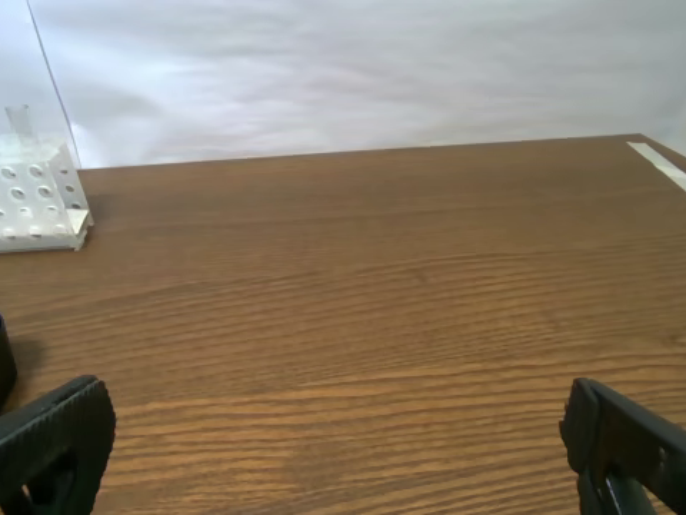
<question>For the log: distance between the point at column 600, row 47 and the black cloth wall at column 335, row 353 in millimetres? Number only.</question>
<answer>not found</answer>
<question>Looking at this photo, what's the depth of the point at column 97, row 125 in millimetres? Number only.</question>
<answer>553</answer>
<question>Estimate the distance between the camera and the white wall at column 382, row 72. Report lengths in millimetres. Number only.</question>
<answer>577</answer>
